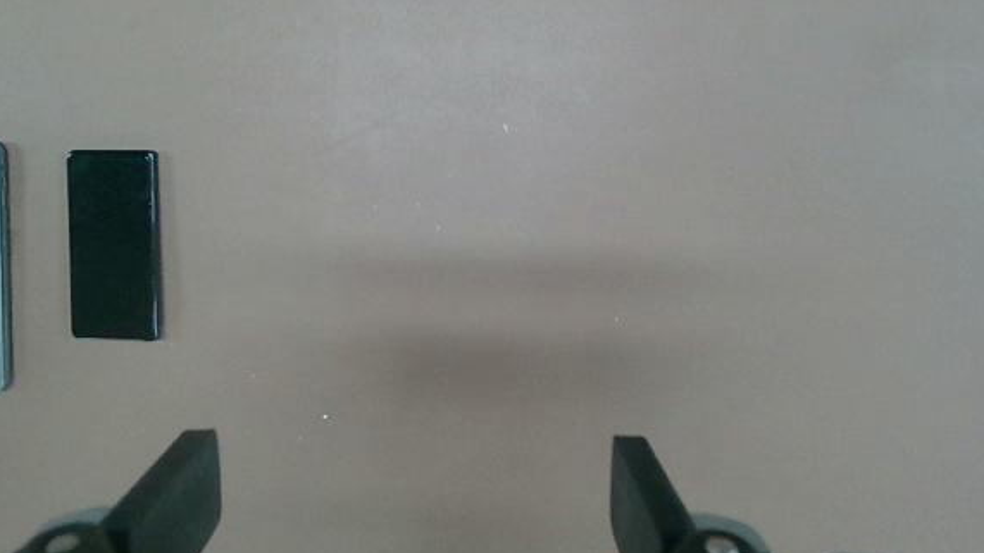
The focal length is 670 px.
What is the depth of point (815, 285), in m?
0.539
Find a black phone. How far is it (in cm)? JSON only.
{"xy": [111, 183], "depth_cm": 53.6}
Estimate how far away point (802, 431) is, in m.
0.550
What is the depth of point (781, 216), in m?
0.535
